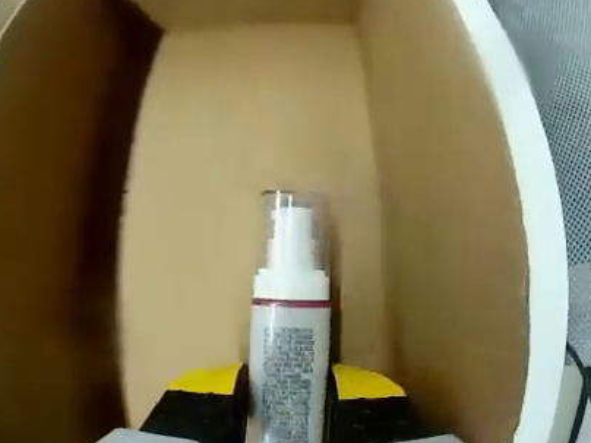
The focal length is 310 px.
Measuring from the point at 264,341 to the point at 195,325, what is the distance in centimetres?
4.4

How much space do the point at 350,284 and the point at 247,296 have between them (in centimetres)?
4.5

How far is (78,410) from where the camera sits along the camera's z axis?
0.096 metres

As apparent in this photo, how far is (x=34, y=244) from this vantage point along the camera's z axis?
9.1 centimetres

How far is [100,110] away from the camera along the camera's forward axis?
0.430ft

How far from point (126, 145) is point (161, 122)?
0.075 feet

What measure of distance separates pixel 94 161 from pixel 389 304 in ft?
0.511

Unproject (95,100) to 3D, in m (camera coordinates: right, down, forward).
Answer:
(-0.103, -0.064, 0.127)

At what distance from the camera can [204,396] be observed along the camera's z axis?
78 millimetres

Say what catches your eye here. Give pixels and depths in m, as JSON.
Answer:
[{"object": "plain brown cardboard shoe box", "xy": [25, 222], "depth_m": 0.086}, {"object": "slim white pump bottle", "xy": [285, 370], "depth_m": 0.093}]

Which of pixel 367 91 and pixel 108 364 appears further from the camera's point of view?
pixel 367 91

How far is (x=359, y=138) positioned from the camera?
0.480 ft

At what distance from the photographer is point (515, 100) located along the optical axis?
158 mm

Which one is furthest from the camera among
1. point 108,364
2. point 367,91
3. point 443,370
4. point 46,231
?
point 367,91

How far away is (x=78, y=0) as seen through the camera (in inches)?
3.70

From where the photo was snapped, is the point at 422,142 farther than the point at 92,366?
No

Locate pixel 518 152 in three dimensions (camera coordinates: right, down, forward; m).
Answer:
(0.137, -0.042, 0.150)

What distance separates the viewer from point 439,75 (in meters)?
0.072
